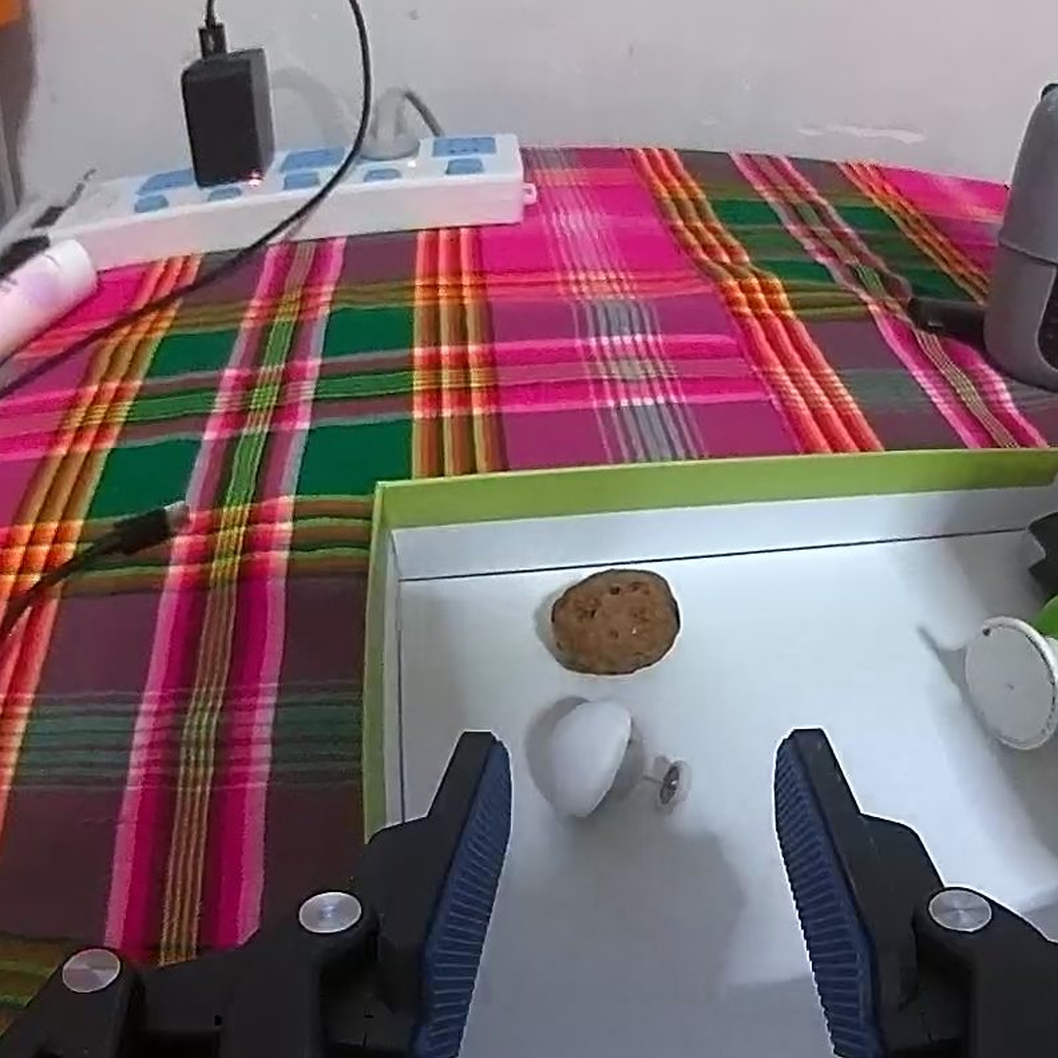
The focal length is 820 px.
Prompt: Find the true width of the brown biscuit-like disc at column 614, row 622. (in inches) Return JSON.
Response: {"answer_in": 1.2}

Prompt: The brown biscuit-like disc at column 614, row 622 is how far from the camera, in inches? Return JSON.
Response: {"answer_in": 7.3}

